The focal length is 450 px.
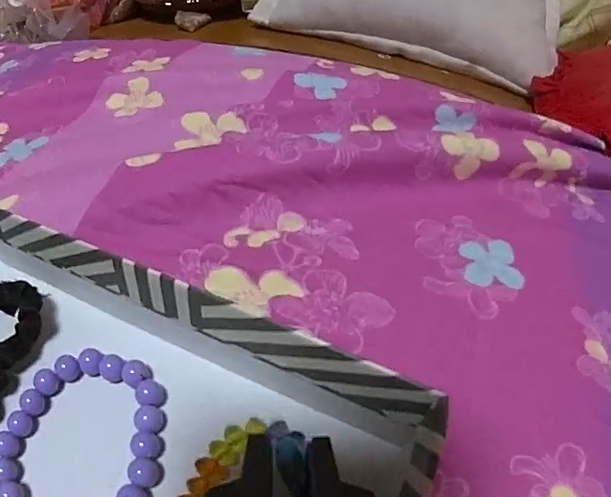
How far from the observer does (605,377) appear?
16.9 cm

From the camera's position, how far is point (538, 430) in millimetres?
147

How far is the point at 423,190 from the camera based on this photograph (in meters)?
0.24

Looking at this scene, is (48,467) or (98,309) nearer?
(48,467)

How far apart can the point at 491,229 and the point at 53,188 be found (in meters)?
0.23

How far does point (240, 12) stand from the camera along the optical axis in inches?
23.29

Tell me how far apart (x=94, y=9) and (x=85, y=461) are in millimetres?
657

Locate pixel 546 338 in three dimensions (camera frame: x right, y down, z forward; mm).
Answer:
(110, 36, 181)

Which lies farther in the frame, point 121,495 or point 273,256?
point 273,256

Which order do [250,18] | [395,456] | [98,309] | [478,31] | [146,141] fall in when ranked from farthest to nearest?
[250,18] → [478,31] → [146,141] → [98,309] → [395,456]

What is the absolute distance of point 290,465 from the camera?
0.12m

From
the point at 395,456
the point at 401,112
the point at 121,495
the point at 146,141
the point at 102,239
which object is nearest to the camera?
the point at 121,495

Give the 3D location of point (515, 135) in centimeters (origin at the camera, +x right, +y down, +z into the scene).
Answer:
(13.1, -7.6, 25.7)

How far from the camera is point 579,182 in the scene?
0.28 meters

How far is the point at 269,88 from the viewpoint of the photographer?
0.31m

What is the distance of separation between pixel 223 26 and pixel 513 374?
23.08 inches

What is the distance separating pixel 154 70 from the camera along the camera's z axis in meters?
0.34

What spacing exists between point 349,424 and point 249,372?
3.8 cm

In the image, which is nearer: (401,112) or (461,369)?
(461,369)

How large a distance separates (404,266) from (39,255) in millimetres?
157

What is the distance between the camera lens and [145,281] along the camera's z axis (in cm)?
13.6

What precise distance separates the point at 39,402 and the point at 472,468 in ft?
0.50

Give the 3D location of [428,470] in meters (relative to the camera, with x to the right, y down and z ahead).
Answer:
(0.031, 0.053, 0.097)
